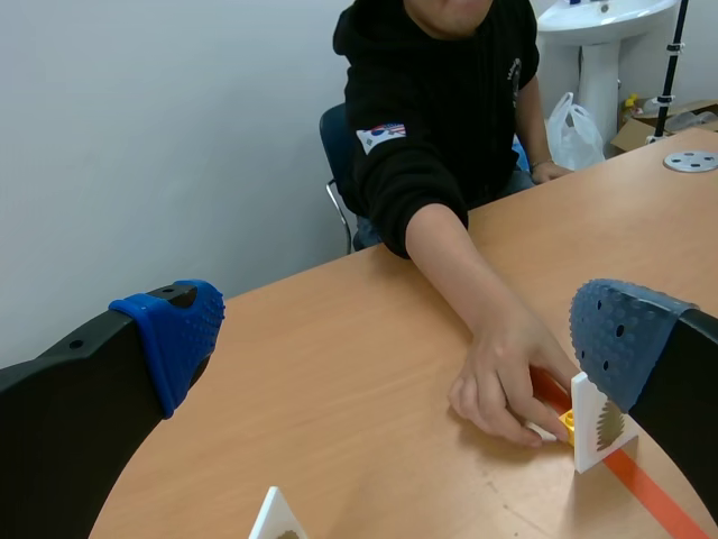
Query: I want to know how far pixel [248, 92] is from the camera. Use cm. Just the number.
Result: 92.7
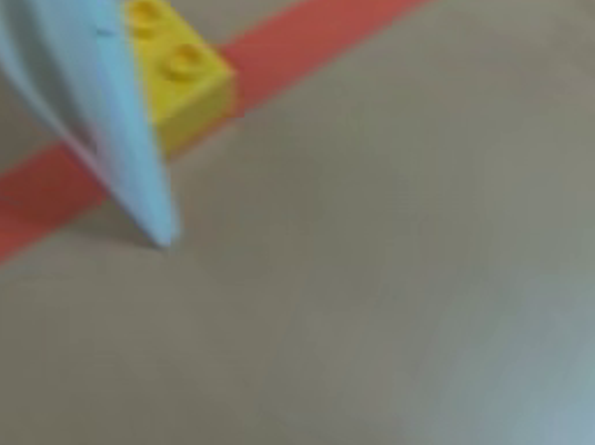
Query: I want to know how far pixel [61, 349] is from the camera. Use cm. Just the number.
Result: 22.1
